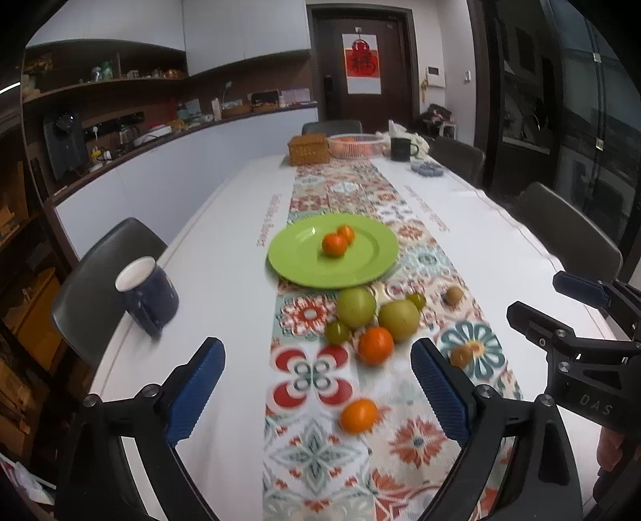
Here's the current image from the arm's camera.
Question: If a box is put right beside the orange at (375, 346) on its right-hand side in the picture, is it horizontally closer to the dark blue mug than the orange at (375, 346) is?
Answer: no

Question: If the orange at (375, 346) tows the dark blue mug behind it, which way is the pair heading in the image, right or left?
Answer: right

